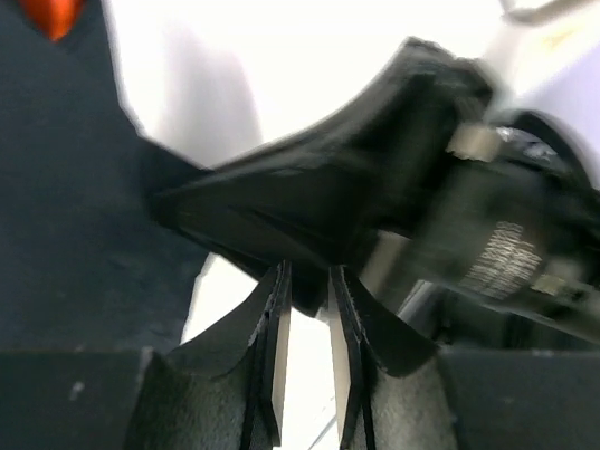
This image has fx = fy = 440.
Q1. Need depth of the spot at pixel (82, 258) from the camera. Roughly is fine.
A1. 17 cm

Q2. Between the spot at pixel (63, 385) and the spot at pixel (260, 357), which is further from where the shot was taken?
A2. The spot at pixel (260, 357)

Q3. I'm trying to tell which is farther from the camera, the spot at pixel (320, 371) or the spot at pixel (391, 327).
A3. The spot at pixel (320, 371)

